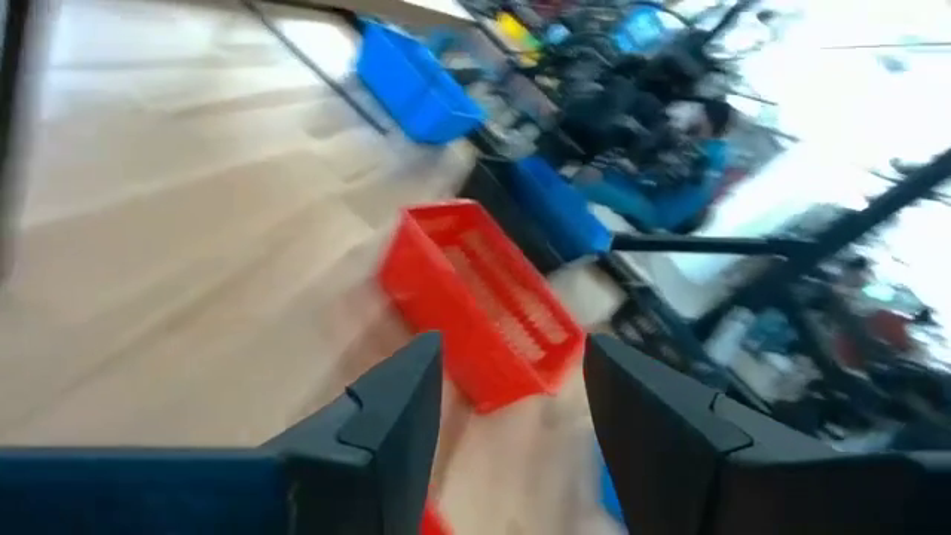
Prompt: Would the gripper still be short of the red basket at pixel (x=494, y=344) after advancing 0.27 metres in the direction it points? (Y/N)
Response: N

